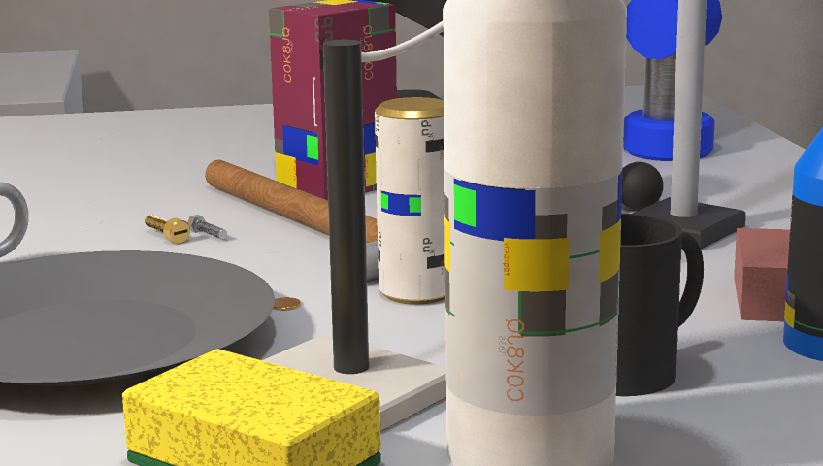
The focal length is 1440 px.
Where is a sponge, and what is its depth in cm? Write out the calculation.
Position in the image: (249, 416)
Opposite edges: (123, 407), (378, 407)
Size in the image = 378 − 123 = 255 px
Actual size ≈ 13.2 cm
Depth = focal length × actual size ÷ size in the image = 1440 × 13.2 ÷ 255 = 74.5 cm
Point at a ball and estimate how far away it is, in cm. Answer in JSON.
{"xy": [641, 185], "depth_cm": 117.4}
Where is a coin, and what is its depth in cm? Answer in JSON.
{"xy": [286, 304], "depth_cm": 98.1}
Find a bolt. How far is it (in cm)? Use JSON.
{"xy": [206, 227], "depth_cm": 113.8}
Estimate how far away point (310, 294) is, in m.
1.005
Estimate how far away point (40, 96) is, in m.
2.935
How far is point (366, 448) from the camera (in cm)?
73.5
